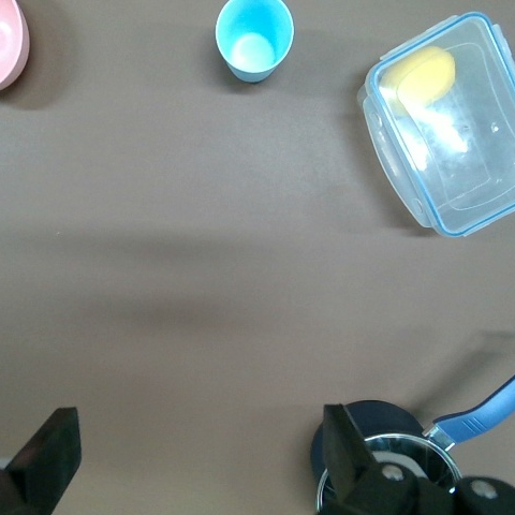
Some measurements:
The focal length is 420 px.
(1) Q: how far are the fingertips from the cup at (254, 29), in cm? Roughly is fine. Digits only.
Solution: 45
